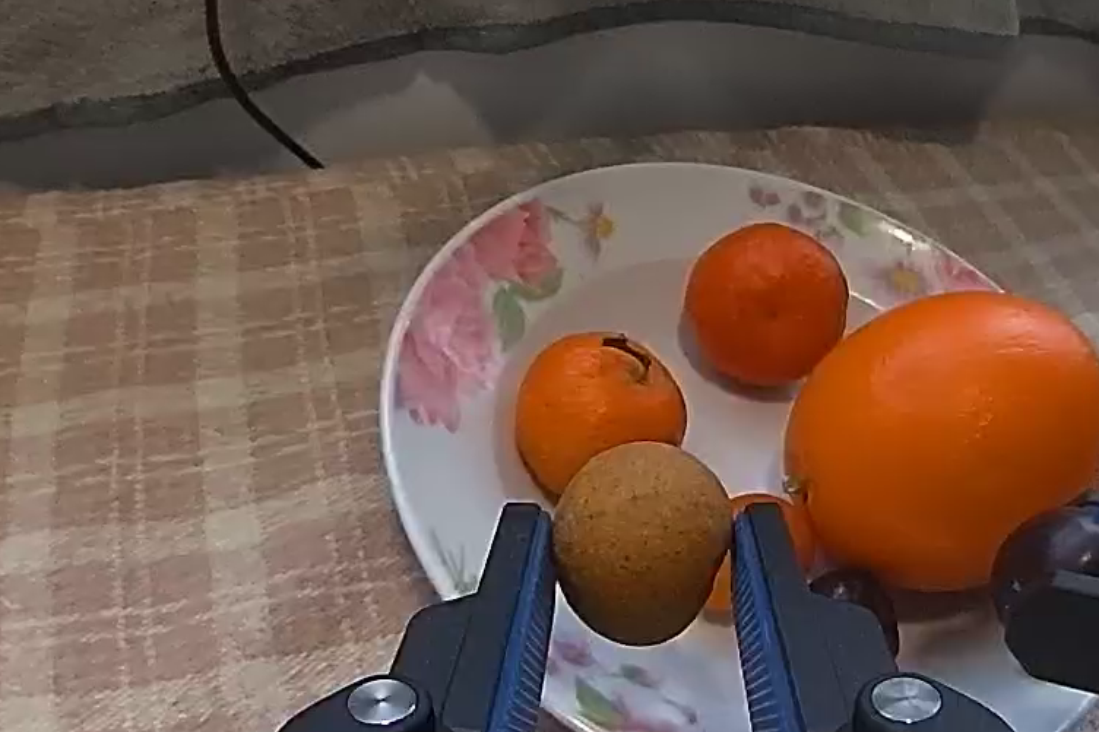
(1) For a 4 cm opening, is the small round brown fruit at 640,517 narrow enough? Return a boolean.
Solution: True
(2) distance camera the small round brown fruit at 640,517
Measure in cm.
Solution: Roughly 11.1 cm
